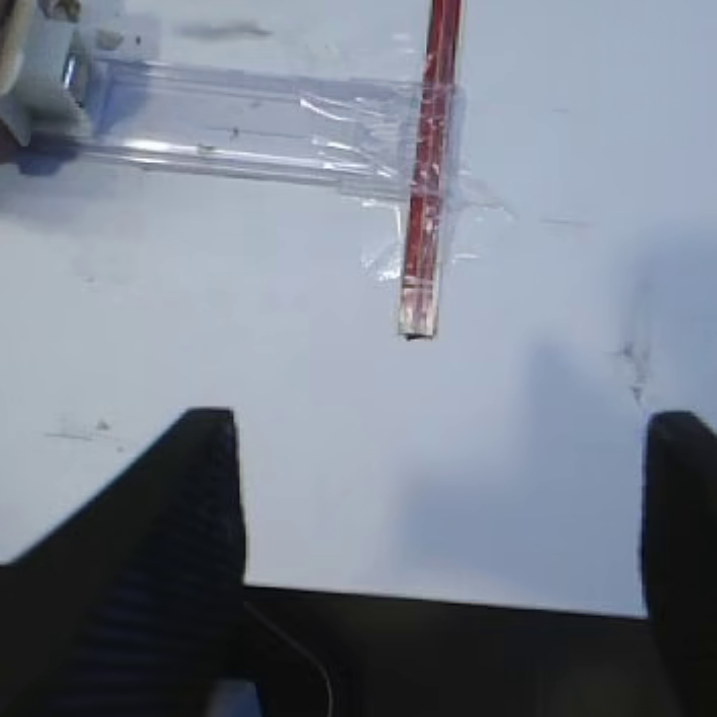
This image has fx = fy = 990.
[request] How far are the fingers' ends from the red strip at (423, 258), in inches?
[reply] 7.9
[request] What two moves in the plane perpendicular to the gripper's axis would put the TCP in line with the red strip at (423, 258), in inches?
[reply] left by 0.2; down by 2.2
